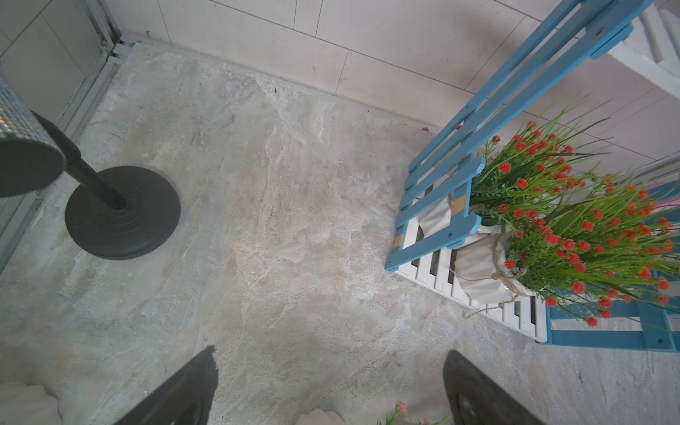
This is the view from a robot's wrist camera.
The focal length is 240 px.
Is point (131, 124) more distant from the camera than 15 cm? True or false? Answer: true
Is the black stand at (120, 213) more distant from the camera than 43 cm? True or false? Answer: false
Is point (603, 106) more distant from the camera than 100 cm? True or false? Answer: false
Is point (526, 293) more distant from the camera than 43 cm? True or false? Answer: false
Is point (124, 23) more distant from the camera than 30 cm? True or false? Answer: true
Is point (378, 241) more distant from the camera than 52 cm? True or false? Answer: false
